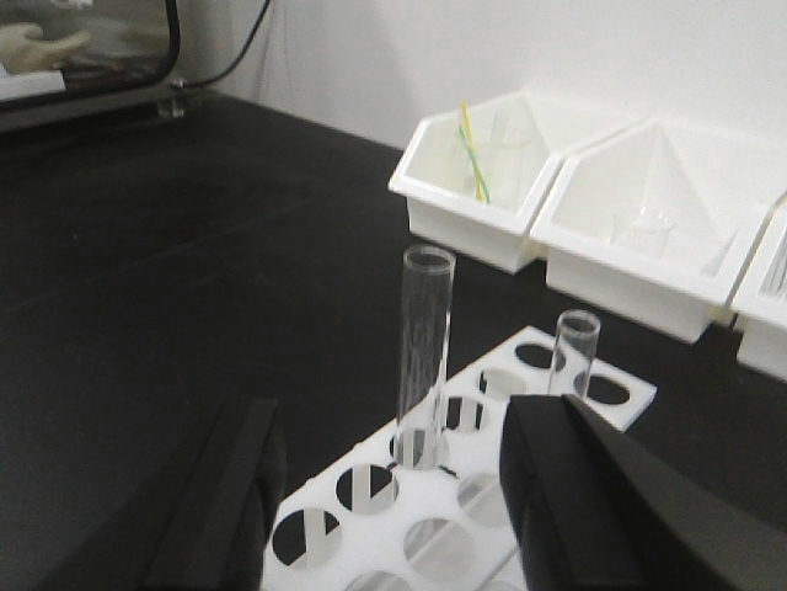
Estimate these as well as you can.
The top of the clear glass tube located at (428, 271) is 8.1 in above the table.
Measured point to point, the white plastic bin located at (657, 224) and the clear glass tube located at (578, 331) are 17.8 in apart.
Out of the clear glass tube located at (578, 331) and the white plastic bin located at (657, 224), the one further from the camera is the white plastic bin.
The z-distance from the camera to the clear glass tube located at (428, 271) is 7.6 in.
